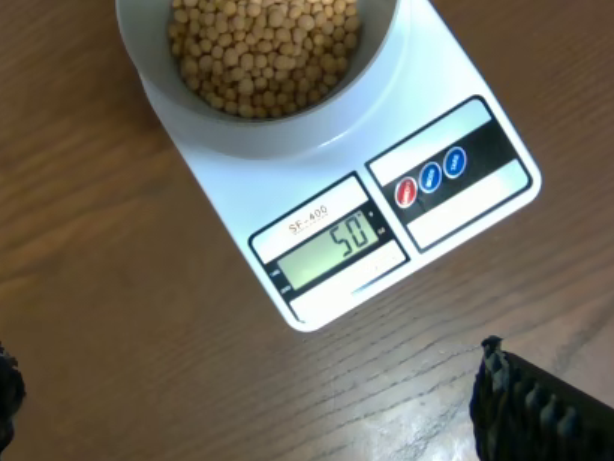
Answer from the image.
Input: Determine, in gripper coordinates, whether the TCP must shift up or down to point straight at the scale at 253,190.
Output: down
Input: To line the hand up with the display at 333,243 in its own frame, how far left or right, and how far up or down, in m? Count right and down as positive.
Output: [0.045, 0.057]
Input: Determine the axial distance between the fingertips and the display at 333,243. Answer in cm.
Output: 15.1
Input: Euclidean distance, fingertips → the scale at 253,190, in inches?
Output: 6.6
